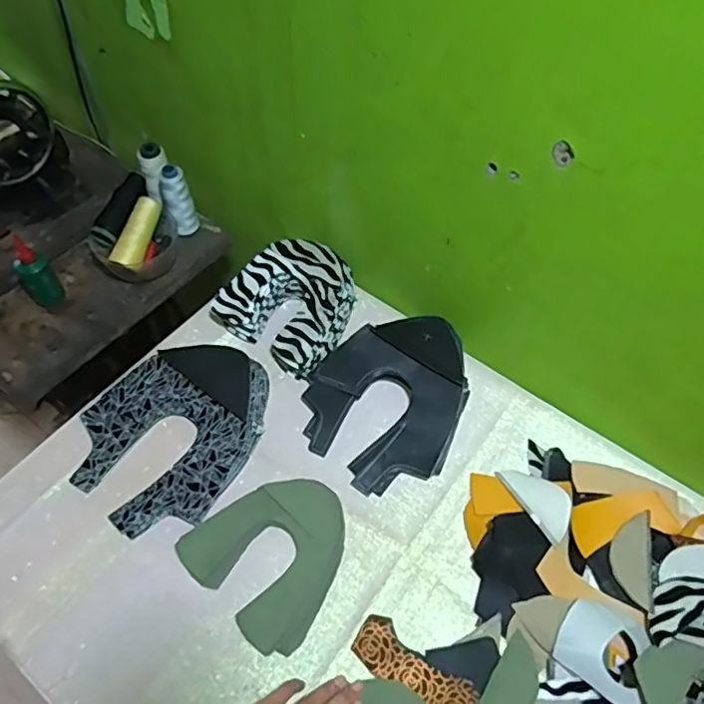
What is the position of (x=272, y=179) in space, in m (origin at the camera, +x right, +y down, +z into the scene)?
(-0.117, -0.254, 0.865)

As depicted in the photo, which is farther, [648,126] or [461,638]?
[461,638]

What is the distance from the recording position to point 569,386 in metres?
0.719

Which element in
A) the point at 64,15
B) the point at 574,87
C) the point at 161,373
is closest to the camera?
the point at 574,87

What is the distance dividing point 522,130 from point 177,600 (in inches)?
23.03

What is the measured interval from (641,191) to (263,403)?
0.479m

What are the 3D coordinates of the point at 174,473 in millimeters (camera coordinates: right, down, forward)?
(-206, 140, 678)

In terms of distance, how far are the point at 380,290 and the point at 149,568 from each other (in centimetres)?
47.4

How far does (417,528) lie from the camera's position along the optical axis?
26.58 inches

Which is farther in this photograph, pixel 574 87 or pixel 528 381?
pixel 528 381

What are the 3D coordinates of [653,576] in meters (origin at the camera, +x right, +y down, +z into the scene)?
(0.323, 0.241, 0.627)

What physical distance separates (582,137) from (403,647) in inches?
20.26

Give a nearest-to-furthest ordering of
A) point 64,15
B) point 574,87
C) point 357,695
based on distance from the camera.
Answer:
1. point 574,87
2. point 357,695
3. point 64,15

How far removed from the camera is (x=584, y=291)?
1.987 ft

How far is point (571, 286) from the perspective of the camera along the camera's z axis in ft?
2.010

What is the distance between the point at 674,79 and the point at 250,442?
1.780 ft

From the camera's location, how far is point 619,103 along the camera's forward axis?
0.459 metres

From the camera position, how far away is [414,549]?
660 mm

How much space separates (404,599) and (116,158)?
34.16 inches

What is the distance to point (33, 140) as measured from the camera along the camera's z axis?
2.683 ft

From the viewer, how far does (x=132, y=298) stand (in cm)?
85.9

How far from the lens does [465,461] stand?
718 millimetres

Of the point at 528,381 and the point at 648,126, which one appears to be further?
the point at 528,381
